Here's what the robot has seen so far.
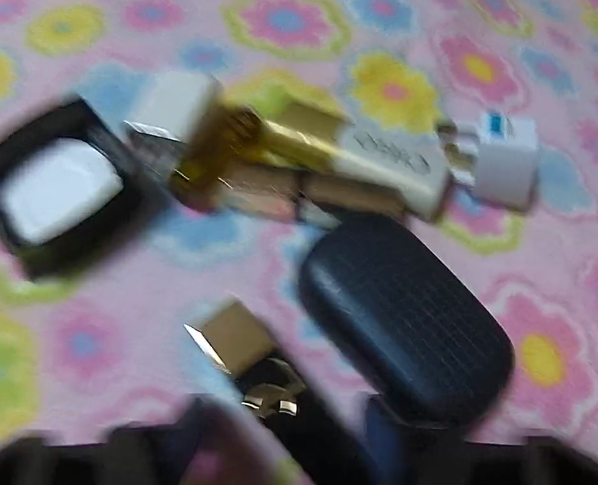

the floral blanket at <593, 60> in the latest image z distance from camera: 30.2cm
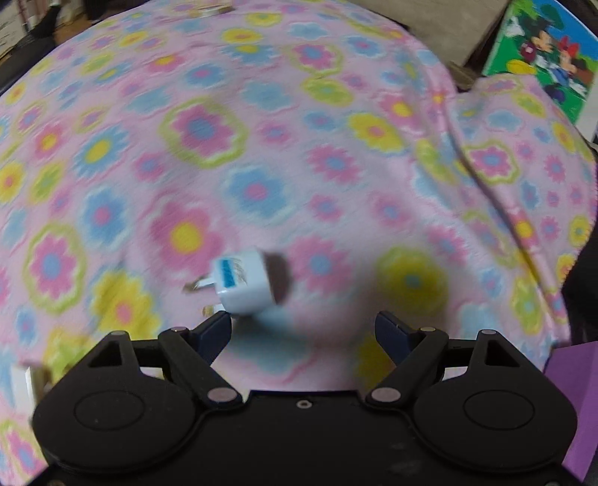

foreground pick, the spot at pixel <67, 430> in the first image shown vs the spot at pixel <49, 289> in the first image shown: the spot at pixel <67, 430> in the first image shown
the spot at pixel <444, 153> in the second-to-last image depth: 21.8cm
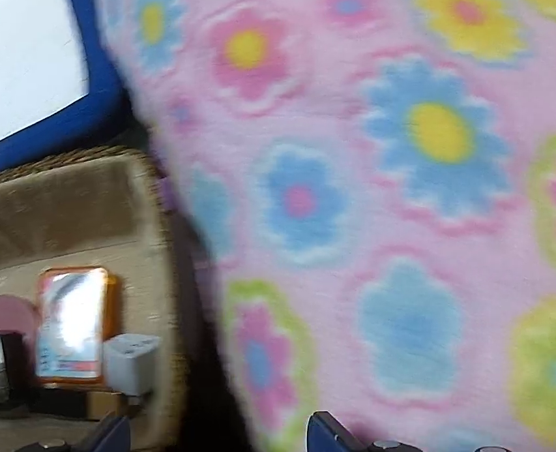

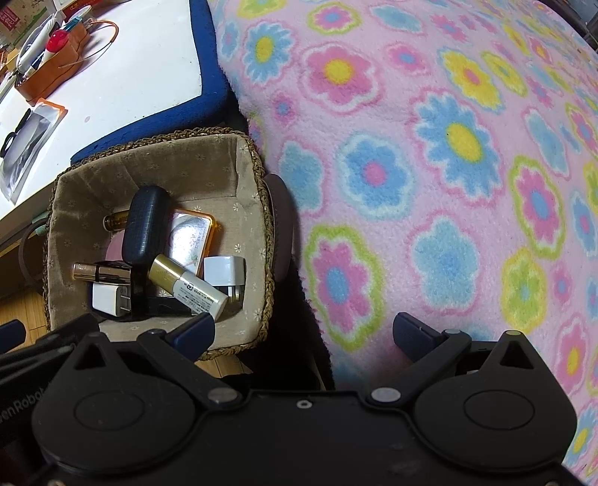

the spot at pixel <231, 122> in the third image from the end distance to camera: 21.6cm
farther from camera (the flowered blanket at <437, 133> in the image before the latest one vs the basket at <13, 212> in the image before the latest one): the basket
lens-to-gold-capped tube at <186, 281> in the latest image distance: 23.8cm
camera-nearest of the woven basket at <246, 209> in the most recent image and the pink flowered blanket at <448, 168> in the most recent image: the pink flowered blanket
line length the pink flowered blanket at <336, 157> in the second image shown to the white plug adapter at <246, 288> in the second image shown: 13.5cm
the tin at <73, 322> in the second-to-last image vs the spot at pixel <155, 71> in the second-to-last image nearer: the spot at pixel <155, 71> in the second-to-last image
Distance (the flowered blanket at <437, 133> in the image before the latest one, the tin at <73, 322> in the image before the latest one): 26.4cm
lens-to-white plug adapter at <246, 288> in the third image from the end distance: 15.0cm
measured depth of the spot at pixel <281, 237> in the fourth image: 18.6cm
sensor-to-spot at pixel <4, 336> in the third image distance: 30.9cm
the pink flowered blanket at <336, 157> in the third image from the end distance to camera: 22.4cm
